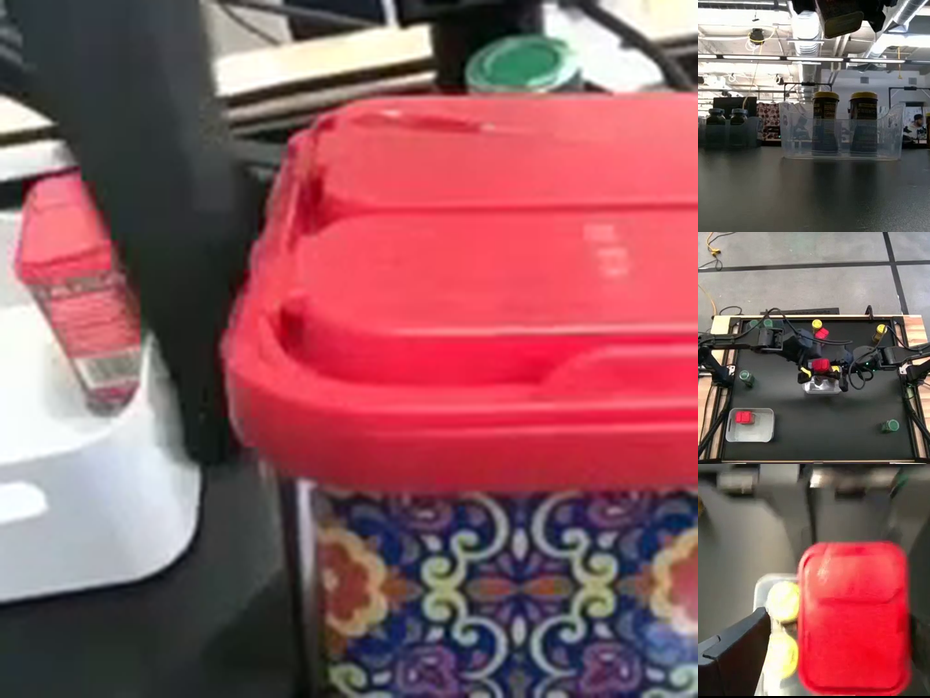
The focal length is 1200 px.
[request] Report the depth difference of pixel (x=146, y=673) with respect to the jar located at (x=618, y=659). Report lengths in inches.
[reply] 13.8
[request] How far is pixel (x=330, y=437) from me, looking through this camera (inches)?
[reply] 2.6
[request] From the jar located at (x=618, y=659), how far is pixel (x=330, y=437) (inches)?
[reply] 0.9
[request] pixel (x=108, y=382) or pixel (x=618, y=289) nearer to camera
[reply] pixel (x=618, y=289)
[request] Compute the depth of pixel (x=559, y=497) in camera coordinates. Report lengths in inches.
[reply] 2.7
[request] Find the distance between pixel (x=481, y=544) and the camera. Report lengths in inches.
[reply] 2.7
